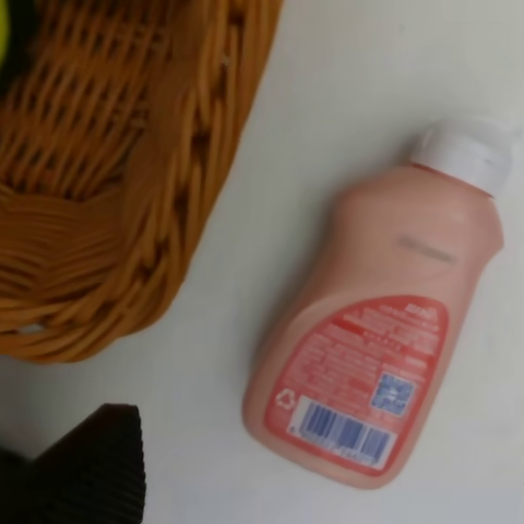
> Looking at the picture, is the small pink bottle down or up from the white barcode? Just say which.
up
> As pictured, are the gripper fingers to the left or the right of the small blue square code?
left
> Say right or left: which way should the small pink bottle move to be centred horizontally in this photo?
left
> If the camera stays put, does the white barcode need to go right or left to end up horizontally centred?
left
